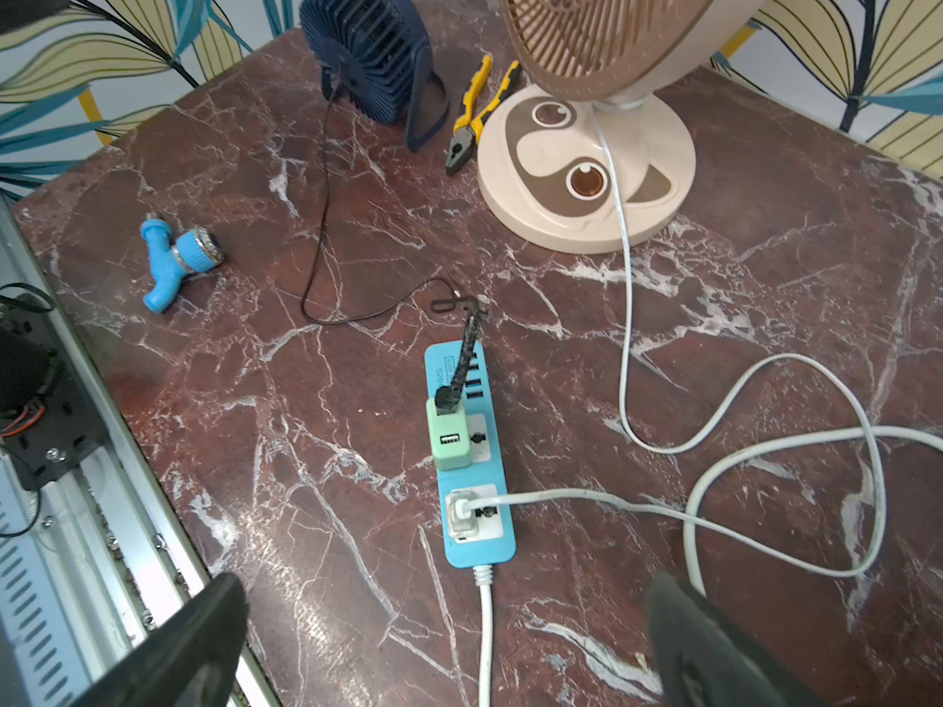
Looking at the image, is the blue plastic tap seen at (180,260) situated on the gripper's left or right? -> left
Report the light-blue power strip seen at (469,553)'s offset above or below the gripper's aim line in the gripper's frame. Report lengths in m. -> 0.153 down
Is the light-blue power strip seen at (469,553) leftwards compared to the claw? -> no
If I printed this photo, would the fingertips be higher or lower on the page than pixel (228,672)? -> higher
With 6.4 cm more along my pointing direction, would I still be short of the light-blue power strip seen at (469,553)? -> yes
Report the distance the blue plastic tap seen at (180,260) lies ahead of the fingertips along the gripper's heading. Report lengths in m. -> 0.342
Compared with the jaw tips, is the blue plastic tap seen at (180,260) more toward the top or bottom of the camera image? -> top
